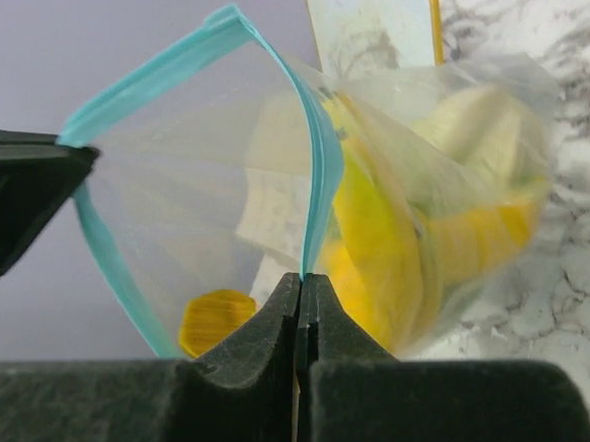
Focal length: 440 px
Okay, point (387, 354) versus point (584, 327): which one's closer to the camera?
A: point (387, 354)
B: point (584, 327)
A

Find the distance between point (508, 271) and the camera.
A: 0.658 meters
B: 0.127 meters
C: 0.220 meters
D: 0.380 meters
D

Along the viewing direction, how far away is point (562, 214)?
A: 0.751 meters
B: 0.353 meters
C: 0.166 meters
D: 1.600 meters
B

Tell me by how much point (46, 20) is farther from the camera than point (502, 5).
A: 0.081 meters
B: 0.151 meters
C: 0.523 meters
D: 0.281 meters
B

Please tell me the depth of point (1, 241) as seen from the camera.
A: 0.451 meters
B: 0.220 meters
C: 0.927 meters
B

